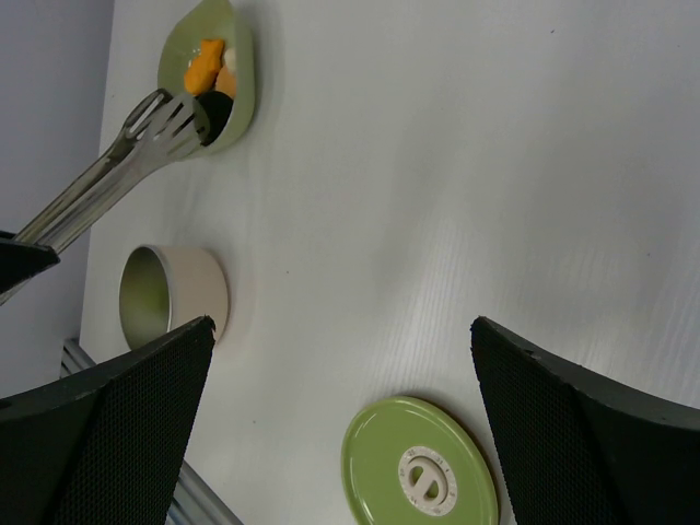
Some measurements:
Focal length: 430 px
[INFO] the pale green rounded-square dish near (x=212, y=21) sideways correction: 13 cm left
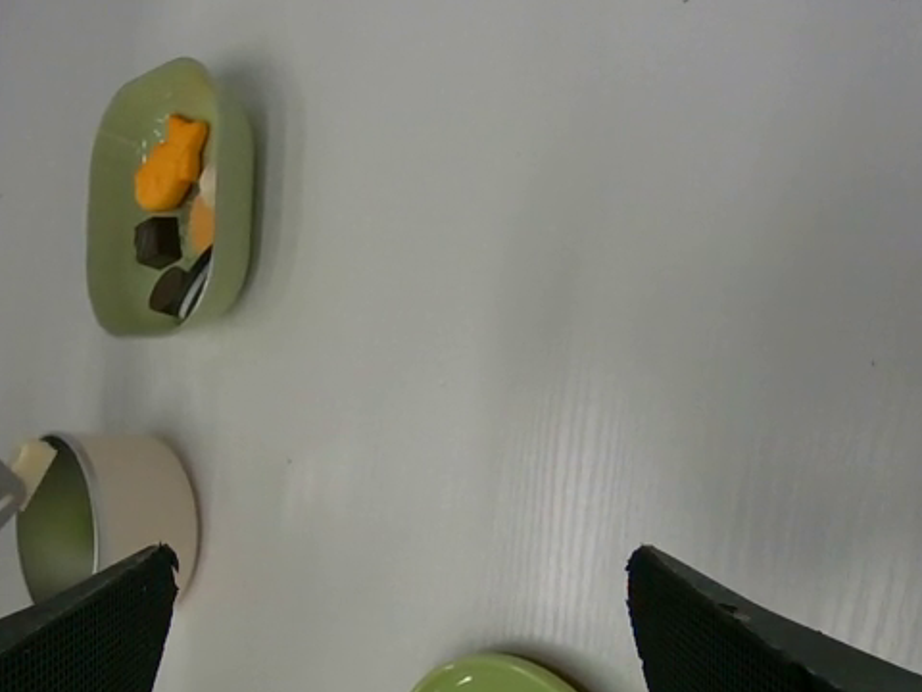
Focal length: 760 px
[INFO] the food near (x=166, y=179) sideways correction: 14 cm left
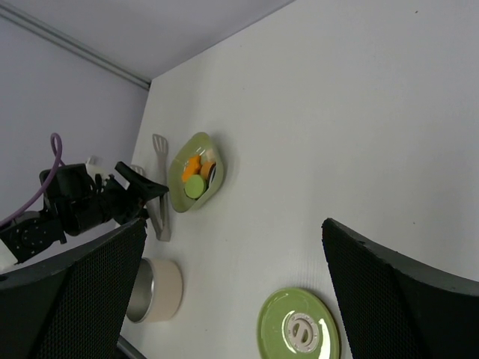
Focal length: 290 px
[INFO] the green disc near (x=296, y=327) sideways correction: 7 cm right
